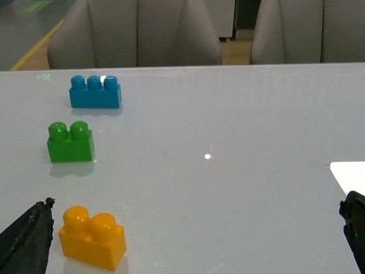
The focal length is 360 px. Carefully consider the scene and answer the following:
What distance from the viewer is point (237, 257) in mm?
401

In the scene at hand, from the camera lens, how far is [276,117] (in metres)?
0.68

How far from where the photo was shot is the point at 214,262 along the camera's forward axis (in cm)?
39.4

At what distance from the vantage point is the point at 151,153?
56.6 centimetres

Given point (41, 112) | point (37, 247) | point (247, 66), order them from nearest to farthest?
point (37, 247) < point (41, 112) < point (247, 66)

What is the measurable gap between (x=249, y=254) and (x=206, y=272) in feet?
0.18

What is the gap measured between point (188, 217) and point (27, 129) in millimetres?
350

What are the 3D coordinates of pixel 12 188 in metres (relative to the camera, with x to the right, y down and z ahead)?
(-0.239, 0.072, 0.489)

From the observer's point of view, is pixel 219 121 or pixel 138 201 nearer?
pixel 138 201

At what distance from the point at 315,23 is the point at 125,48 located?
1.835ft

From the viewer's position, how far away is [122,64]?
105.5 centimetres

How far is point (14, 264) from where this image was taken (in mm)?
77

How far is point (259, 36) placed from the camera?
980 millimetres

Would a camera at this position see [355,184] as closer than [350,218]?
No

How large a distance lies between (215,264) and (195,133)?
0.27 m

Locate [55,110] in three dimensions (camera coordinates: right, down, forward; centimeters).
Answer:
(-24.8, -5.1, 68.4)

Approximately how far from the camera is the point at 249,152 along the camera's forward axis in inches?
22.57

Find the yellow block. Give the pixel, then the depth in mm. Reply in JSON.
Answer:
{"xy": [91, 237], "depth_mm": 368}
